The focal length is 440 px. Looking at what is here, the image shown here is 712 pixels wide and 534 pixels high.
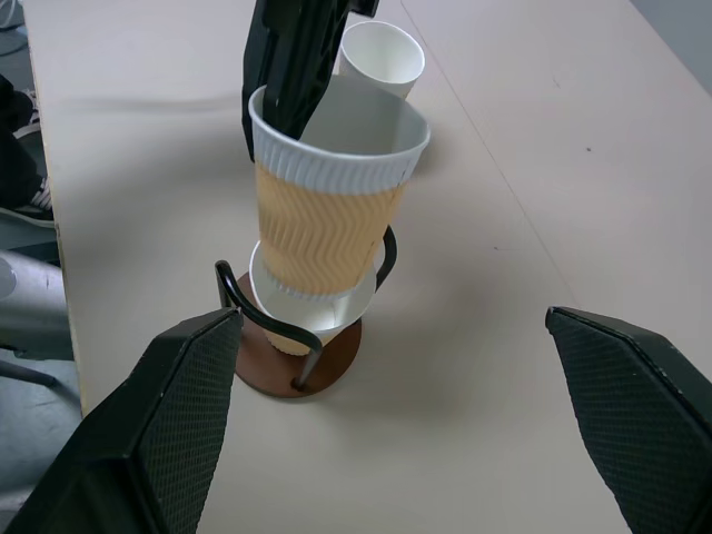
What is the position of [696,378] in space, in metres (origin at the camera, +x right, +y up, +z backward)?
(0.054, -0.017, -0.068)

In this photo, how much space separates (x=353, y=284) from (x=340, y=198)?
0.210ft

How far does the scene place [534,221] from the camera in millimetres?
419

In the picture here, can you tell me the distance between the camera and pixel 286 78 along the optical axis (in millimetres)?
170

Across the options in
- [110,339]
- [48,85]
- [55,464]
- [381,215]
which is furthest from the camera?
[48,85]

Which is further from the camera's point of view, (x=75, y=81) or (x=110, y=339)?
(x=75, y=81)

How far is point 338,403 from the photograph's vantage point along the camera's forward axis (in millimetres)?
306

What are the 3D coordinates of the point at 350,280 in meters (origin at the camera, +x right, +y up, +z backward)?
(0.000, -0.006, -0.208)

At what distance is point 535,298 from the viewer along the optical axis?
14.95 inches

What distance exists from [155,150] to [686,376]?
1.271 feet

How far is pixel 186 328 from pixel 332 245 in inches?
4.08

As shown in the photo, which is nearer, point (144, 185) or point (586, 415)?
point (586, 415)

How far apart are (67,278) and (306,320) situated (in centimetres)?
19.5

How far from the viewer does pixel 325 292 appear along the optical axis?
8.27 inches

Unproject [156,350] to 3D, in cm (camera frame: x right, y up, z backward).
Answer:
(-3.3, -1.4, -7.3)

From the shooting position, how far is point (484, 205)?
1.363 ft

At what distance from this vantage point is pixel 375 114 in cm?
19.8

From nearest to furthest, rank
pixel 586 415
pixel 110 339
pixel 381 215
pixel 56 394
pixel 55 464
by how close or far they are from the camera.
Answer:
pixel 55 464 < pixel 586 415 < pixel 381 215 < pixel 110 339 < pixel 56 394

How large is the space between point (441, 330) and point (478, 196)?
0.493 ft

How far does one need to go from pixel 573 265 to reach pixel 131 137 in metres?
0.409

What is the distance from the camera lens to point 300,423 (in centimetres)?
29.6

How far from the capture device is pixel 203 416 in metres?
0.077
